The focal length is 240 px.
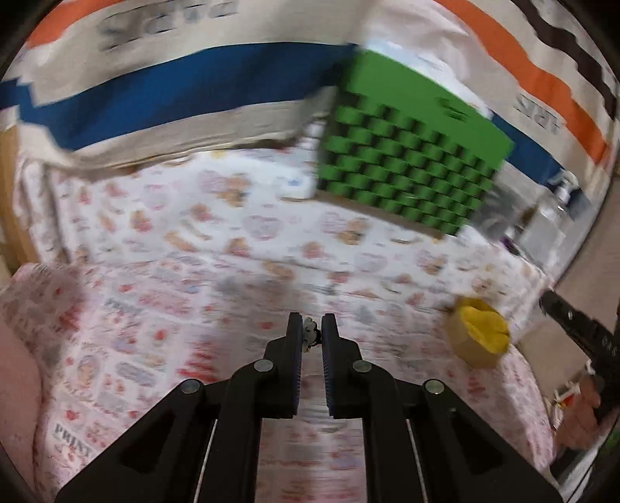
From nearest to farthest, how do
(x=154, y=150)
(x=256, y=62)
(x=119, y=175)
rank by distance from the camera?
(x=256, y=62), (x=154, y=150), (x=119, y=175)

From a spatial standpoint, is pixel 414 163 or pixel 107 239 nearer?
pixel 414 163

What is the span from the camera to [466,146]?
16.2cm

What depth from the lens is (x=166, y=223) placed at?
24.1cm

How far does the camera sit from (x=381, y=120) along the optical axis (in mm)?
157

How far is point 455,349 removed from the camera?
0.931 feet

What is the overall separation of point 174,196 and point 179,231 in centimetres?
4.9

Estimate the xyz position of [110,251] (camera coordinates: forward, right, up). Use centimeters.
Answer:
(26.5, -29.6, 1.0)

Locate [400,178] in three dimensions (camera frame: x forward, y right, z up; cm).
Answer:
(19.1, 8.0, 7.0)

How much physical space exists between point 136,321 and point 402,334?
12.35 inches

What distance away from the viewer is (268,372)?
0.240ft

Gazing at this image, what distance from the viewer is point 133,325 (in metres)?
0.186

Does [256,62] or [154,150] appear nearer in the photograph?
[256,62]

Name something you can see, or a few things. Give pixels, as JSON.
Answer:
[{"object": "patterned cloth", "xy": [74, 445]}]

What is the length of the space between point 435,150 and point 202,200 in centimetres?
23.1

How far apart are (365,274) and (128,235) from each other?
0.315 metres

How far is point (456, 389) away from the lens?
0.230 meters

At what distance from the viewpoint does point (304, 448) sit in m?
0.149
